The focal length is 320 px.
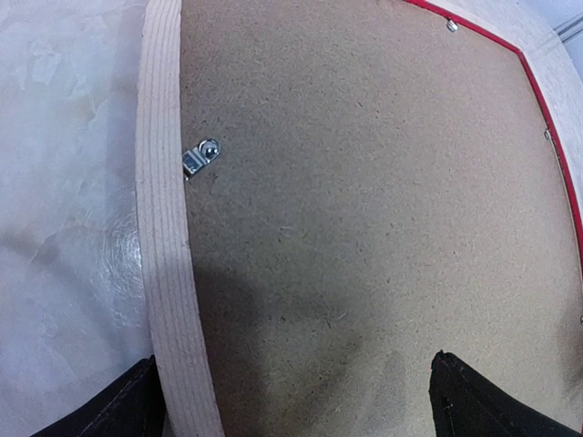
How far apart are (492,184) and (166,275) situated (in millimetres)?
186

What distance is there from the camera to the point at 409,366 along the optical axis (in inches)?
5.00

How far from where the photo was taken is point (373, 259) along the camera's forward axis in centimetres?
13.2

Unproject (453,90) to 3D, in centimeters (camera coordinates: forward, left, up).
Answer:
(18.1, -10.5, 8.4)

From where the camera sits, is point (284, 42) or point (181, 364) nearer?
point (181, 364)

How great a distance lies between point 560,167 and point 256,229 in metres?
0.286

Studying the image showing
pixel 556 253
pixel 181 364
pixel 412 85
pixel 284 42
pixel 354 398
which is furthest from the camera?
pixel 556 253

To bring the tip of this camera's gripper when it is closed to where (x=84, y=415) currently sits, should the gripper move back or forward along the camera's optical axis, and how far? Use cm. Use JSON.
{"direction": "back", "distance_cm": 3.8}

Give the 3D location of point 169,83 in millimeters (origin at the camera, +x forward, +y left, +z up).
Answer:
(109, 46, 51)

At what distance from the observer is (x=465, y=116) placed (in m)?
0.179

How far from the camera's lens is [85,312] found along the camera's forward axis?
0.303ft

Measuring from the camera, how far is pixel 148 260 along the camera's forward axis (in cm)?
9.2

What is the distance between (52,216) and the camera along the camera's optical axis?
0.094m

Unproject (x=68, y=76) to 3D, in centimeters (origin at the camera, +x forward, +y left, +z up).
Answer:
(10.5, 9.5, 6.1)

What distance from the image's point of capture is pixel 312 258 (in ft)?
0.405

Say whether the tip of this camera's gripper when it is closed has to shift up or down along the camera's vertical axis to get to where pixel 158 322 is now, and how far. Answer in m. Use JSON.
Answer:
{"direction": "up", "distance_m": 0.019}

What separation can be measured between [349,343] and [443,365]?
0.043 m

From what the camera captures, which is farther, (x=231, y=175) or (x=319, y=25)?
(x=319, y=25)

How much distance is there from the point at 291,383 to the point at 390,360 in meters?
0.045

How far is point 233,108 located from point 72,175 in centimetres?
7.0

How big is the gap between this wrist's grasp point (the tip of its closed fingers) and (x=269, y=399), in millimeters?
21

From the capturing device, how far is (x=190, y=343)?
9.1 centimetres

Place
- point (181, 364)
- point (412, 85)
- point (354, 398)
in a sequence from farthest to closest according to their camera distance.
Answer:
point (412, 85) > point (354, 398) > point (181, 364)

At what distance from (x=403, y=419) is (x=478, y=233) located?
10.5 centimetres

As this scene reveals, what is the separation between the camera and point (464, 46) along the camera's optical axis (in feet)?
0.671

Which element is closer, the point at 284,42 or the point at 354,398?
the point at 354,398

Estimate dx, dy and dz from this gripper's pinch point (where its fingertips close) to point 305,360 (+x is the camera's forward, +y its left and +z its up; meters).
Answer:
(0.019, -0.004, -0.002)
